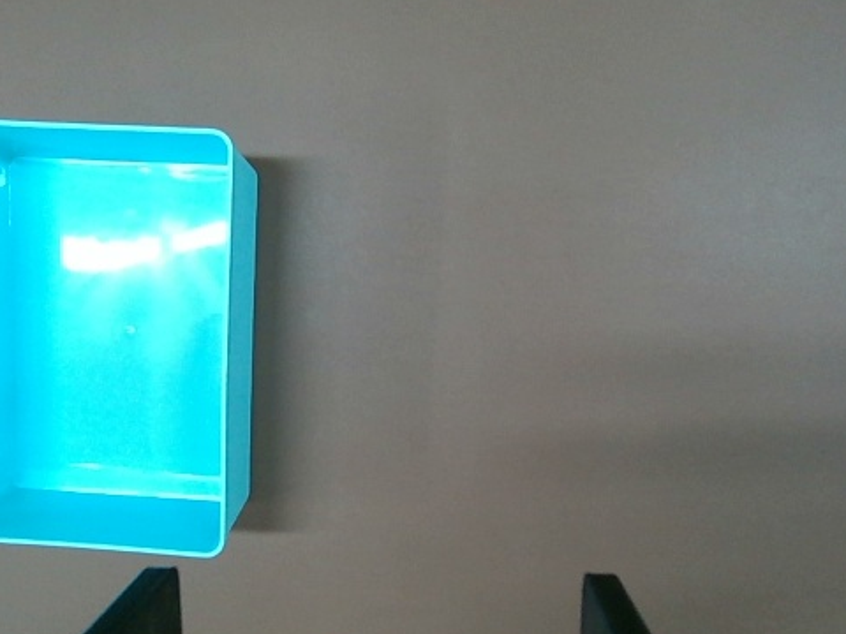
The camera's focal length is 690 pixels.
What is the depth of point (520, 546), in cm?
61.9
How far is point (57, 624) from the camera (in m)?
0.64
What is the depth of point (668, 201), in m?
0.58
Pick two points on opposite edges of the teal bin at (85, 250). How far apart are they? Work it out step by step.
True size ~ 32.2 cm
Edges: (73, 547), (84, 126)
Apparent size = sqrt((84 - 73)**2 + (547 - 126)**2) = 421 px
